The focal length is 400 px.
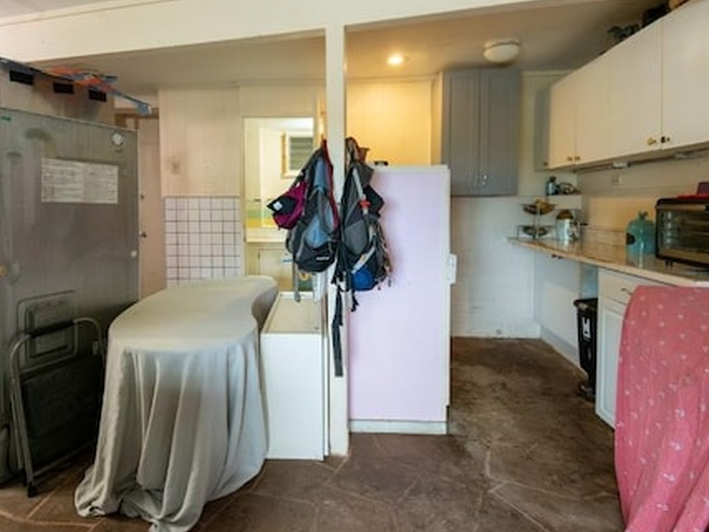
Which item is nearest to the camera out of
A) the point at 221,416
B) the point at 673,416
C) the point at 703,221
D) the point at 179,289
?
the point at 673,416

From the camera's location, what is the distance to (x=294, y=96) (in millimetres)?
3403

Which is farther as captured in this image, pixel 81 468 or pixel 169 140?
pixel 169 140

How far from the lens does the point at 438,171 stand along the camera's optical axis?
7.38 feet

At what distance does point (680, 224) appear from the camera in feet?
7.13

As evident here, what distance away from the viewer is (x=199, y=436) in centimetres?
161

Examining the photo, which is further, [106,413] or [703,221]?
[703,221]

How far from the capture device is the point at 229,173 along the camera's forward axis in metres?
3.65

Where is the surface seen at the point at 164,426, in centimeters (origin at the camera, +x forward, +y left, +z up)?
(162, 79, -64)

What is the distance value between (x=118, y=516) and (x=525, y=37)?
11.6ft

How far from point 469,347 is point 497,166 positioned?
5.18ft

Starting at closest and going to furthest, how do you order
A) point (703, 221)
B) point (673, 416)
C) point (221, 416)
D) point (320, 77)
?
point (673, 416) < point (221, 416) < point (703, 221) < point (320, 77)

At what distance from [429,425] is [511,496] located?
21.6 inches

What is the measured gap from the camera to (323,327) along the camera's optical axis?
2.08 metres

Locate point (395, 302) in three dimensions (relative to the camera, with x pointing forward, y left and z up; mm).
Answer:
(2337, -202, -183)

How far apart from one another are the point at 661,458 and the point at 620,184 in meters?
2.31

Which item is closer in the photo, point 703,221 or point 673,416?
point 673,416

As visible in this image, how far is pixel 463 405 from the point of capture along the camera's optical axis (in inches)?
109

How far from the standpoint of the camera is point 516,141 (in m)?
3.43

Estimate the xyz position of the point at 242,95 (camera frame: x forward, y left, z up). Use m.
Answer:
(3.40, 1.05, 1.58)

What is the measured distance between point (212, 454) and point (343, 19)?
80.9 inches

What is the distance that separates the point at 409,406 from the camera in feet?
7.98

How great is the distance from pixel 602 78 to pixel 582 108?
0.27m
